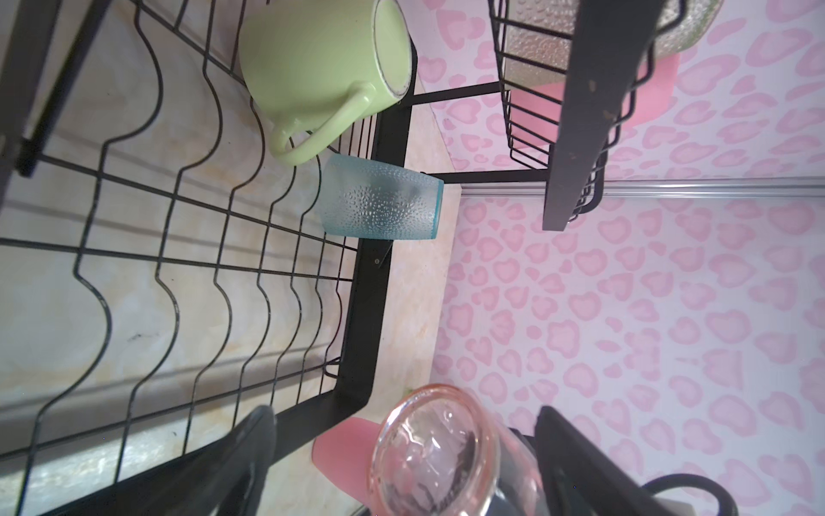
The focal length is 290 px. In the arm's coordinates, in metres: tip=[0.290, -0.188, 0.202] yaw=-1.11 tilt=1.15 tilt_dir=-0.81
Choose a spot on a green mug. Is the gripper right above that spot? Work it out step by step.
Green mug: pixel (325, 54)
Spot straight below the gripper: (108, 324)
Error right in the image ≈ 0.088 m
Error up in the image ≈ 0.151 m
Image right, in the arm's axes = (cos(yaw), sin(yaw)) = (cos(-1.11), sin(-1.11)) = (0.445, -0.896)
Image up, in the arm's axes = (-sin(yaw), cos(yaw)) = (0.896, 0.445)
Move = error right * image right + error up * image up = 0.088 * (0.445, -0.896) + 0.151 * (0.896, 0.445) = (0.174, -0.012) m
New position = tip + move = (0.290, -0.188) + (0.174, -0.012) = (0.464, -0.200) m
Length of the move = sqrt(0.174^2 + (-0.012)^2) = 0.174 m
Lined up (within 0.02 m)? 0.174 >= 0.02, so no
